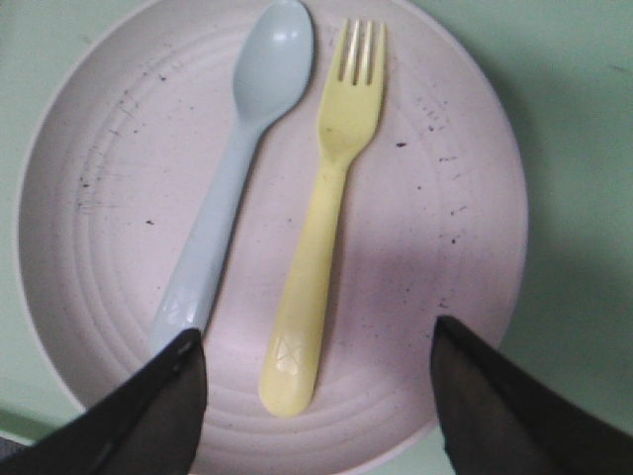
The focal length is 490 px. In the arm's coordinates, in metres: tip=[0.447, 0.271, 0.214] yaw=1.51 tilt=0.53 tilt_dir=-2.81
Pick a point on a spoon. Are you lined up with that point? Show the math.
Spoon: at (271, 76)
Where the gripper would land: (370, 329)
Gap right in the picture ≈ -0.035 m
Gap up in the picture ≈ 0.105 m
Picture right, in the arm's axes = (cos(yaw), sin(yaw)) = (cos(1.51), sin(1.51)) = (0.061, 0.998)
Picture up, in the arm's axes = (-sin(yaw), cos(yaw)) = (-0.998, 0.061)
Move = gap right · picture right + gap up · picture up = -0.035 · (0.061, 0.998) + 0.105 · (-0.998, 0.061) = (-0.107, -0.029) m
Goal = tip + move = (0.447, 0.271) + (-0.107, -0.029) = (0.340, 0.242) m
Length of the move = √((-0.107)² + (-0.029)²) = 0.111 m
Lined up (within 0.02 m)? 0.111 ≥ 0.02, so no
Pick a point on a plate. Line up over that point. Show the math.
Plate: at (131, 142)
Where the gripper would land: (370, 329)
Gap right in the picture ≈ -0.103 m
Gap up in the picture ≈ 0.083 m
Picture right, in the arm's axes = (cos(yaw), sin(yaw)) = (cos(1.51), sin(1.51)) = (0.061, 0.998)
Picture up, in the arm's axes = (-sin(yaw), cos(yaw)) = (-0.998, 0.061)
Move = gap right · picture right + gap up · picture up = -0.103 · (0.061, 0.998) + 0.083 · (-0.998, 0.061) = (-0.089, -0.098) m
Goal = tip + move = (0.447, 0.271) + (-0.089, -0.098) = (0.358, 0.173) m
Length of the move = √((-0.089)² + (-0.098)²) = 0.132 m
Lined up already (within 0.02 m)? 0.132 ≥ 0.02, so no
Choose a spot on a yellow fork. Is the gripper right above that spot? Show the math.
Yellow fork: at (352, 93)
Where the gripper would land: (370, 329)
Gap right in the picture ≈ -0.003 m
Gap up in the picture ≈ 0.096 m
Picture right, in the arm's axes = (cos(yaw), sin(yaw)) = (cos(1.51), sin(1.51)) = (0.061, 0.998)
Picture up, in the arm's axes = (-sin(yaw), cos(yaw)) = (-0.998, 0.061)
Move = gap right · picture right + gap up · picture up = -0.003 · (0.061, 0.998) + 0.096 · (-0.998, 0.061) = (-0.096, 0.003) m
Goal = tip + move = (0.447, 0.271) + (-0.096, 0.003) = (0.351, 0.274) m
Length of the move = √((-0.096)² + 0.003²) = 0.096 m
Lined up (within 0.02 m)? 0.096 ≥ 0.02, so no
